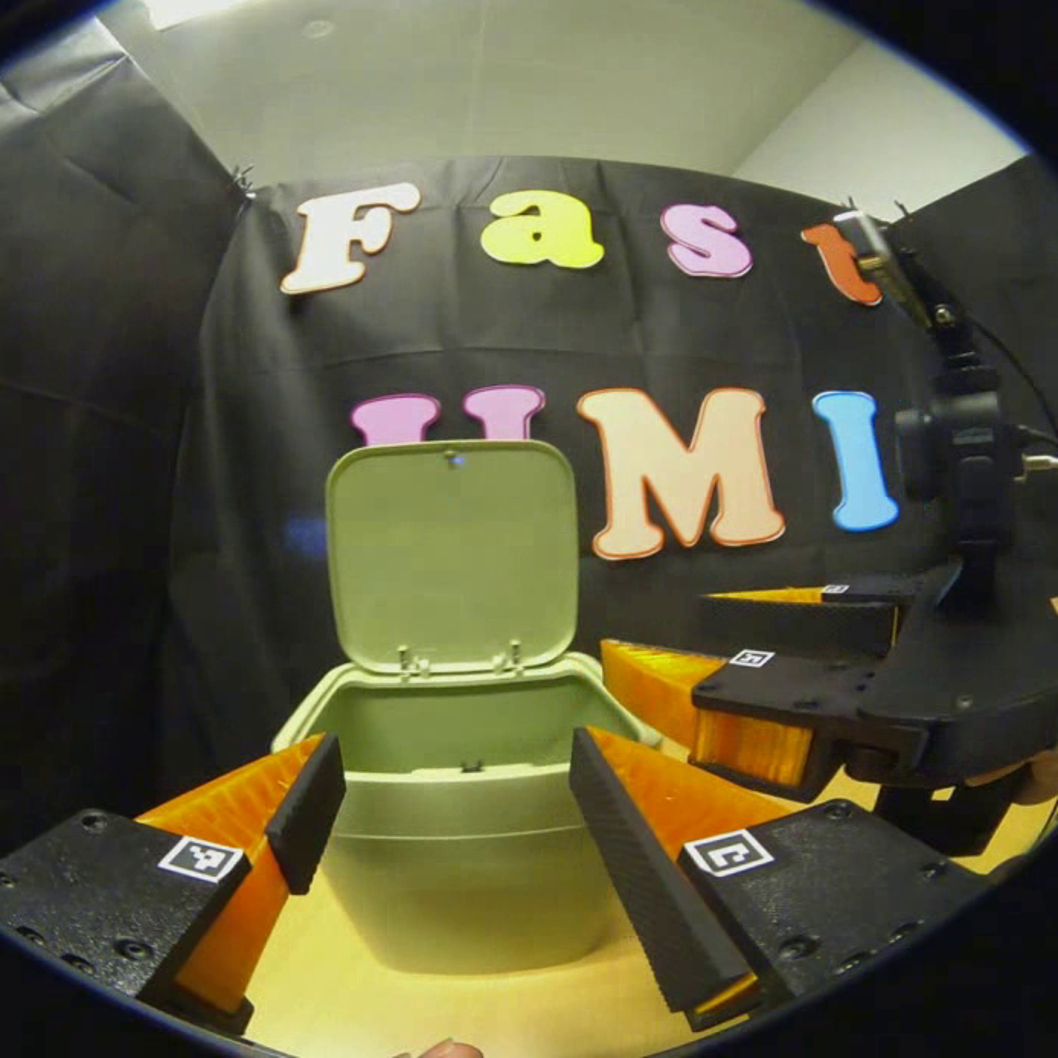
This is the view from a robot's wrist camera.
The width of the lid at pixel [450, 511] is 7.4 in.
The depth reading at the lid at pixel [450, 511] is 14.0 in.
